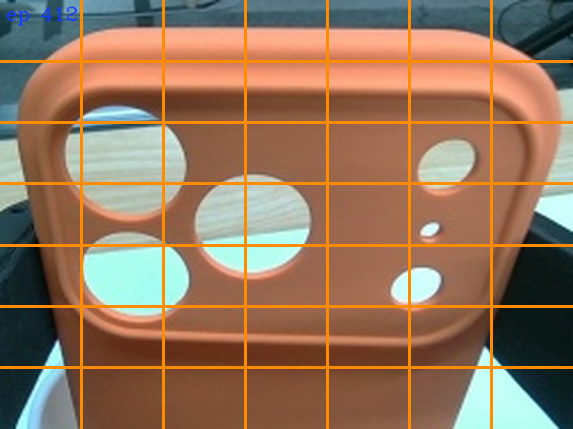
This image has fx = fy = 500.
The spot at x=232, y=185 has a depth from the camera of 31.2 cm.
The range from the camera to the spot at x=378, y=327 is 8.6 cm.
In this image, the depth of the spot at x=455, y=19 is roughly 159.9 cm.
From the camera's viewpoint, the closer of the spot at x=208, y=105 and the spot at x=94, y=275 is the spot at x=208, y=105.
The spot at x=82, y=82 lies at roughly 6.2 cm from the camera.
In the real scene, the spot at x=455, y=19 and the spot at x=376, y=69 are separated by 171.0 cm, point to point.
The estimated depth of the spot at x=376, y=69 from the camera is 6.7 cm.
